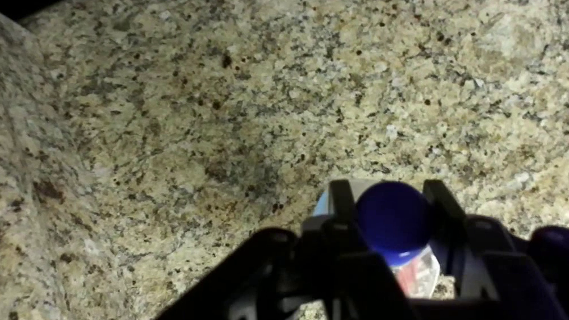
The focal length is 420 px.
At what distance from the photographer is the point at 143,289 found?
1.187 ft

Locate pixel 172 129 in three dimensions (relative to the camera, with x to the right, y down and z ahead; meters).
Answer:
(-0.100, -0.027, 0.382)

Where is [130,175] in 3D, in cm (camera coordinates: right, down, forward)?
(-13.6, 1.4, 38.0)

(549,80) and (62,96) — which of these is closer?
(549,80)

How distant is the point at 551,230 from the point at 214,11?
1.147ft

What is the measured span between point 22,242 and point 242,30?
24.1 centimetres

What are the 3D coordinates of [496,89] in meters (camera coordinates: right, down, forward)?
(0.181, -0.060, 0.346)

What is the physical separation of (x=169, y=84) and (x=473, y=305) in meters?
0.346

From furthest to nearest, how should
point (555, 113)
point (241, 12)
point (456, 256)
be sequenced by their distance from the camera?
point (241, 12) → point (555, 113) → point (456, 256)

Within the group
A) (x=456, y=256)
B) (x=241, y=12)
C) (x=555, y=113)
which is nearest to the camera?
(x=456, y=256)

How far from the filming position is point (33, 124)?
345 millimetres

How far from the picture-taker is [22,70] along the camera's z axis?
36.9 centimetres

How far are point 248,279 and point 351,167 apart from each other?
0.856ft

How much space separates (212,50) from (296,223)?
6.91 inches

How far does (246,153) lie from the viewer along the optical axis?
0.368 metres

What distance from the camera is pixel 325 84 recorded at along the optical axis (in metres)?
0.368

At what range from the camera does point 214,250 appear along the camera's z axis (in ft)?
1.177

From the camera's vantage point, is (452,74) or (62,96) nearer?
(452,74)

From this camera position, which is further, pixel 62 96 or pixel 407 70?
pixel 62 96

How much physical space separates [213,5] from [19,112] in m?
0.184

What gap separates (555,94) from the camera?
1.109 ft

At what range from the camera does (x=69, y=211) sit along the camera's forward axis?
0.337 meters

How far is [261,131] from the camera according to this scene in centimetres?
37.0
